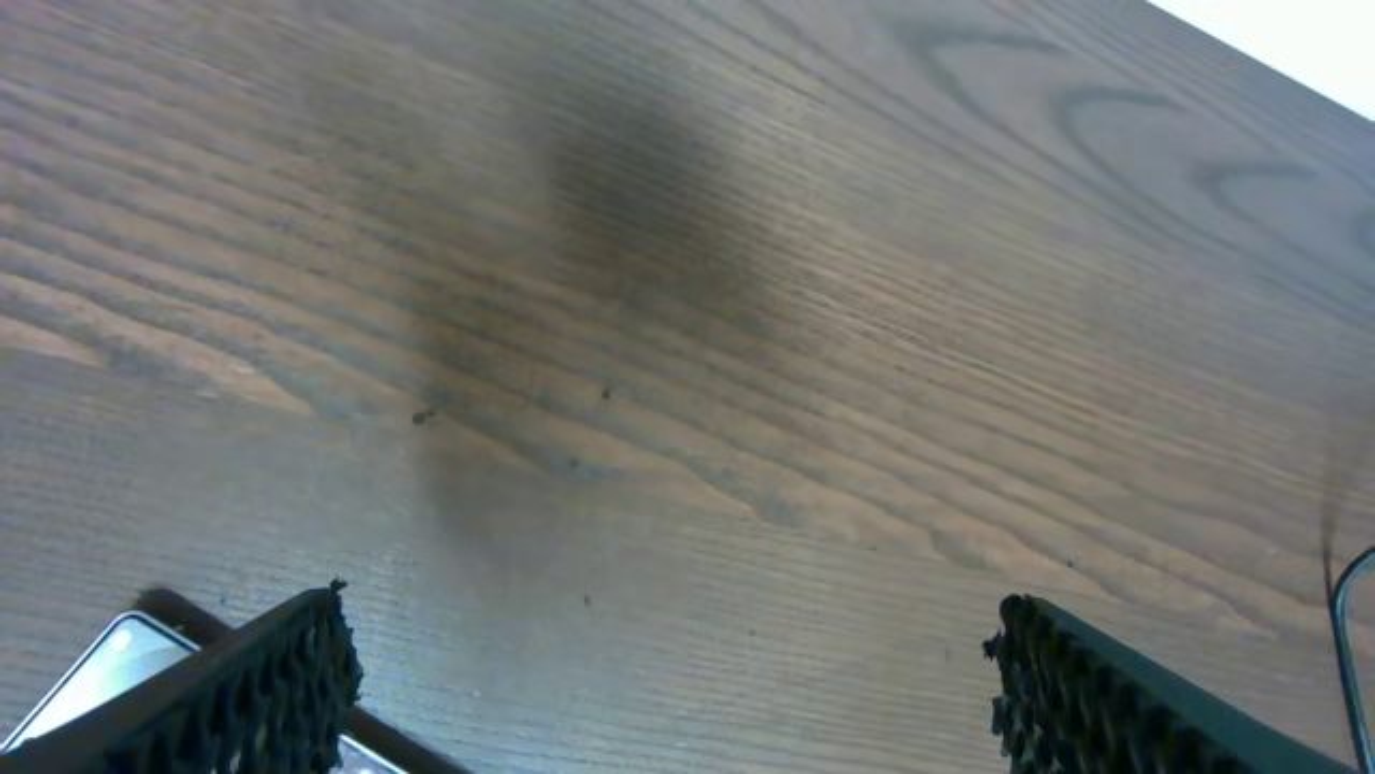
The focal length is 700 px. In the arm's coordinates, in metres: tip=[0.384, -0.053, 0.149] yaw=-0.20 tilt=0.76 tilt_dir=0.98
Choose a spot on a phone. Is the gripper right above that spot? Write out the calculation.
Phone: at (136, 648)
Going straight down, the gripper lands at: (535, 586)
Error right in the image ≈ -0.111 m
Error up in the image ≈ -0.016 m
Image right, in the arm's axes = (cos(yaw), sin(yaw)) = (cos(-0.20), sin(-0.20)) = (0.980, -0.199)
Image up, in the arm's axes = (-sin(yaw), cos(yaw)) = (0.199, 0.980)
Move = error right × image right + error up × image up = -0.111 × (0.980, -0.199) + (-0.016) × (0.199, 0.980) = (-0.112, 0.006) m
New position = tip + move = (0.384, -0.053) + (-0.112, 0.006) = (0.272, -0.047) m
Length of the move = √((-0.112)² + 0.006²) = 0.112 m
Lined up (within 0.02 m)? 0.112 ≥ 0.02, so no
